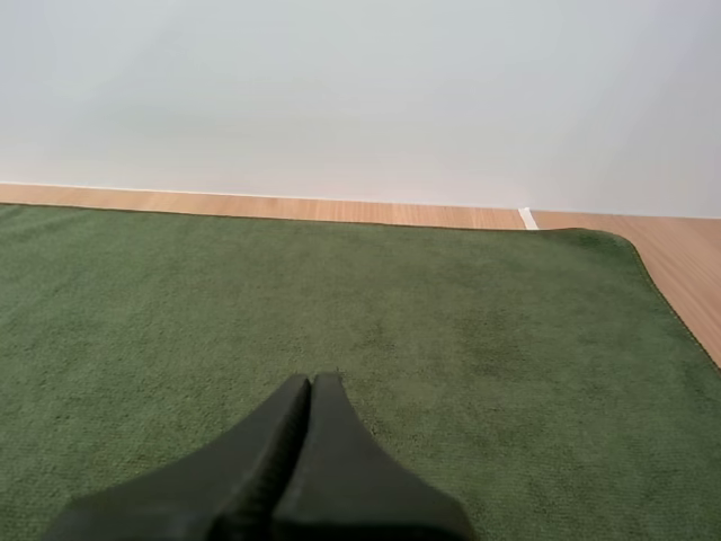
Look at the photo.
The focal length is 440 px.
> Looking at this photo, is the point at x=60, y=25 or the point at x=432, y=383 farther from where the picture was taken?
point at x=60, y=25
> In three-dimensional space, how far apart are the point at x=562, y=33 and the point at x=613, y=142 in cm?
12.2
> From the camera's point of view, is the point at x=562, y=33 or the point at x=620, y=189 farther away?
point at x=620, y=189
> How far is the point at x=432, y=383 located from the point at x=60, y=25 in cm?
44.8
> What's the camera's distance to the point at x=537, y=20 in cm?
37.0
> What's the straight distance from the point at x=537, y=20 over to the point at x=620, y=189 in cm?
19.8
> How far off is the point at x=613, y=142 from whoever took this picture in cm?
43.0
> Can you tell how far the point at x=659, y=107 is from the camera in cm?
40.9
